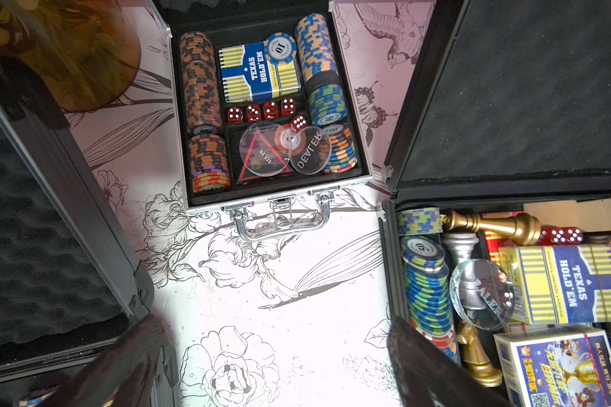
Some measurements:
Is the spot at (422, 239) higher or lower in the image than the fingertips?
Higher.

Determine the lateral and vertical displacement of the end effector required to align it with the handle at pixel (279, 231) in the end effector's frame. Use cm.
0.6 cm right / 5.7 cm down.

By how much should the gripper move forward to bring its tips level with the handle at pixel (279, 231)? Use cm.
15.0 cm.

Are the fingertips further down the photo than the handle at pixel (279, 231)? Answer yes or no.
Yes.

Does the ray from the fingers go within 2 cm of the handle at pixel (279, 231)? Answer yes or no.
No.

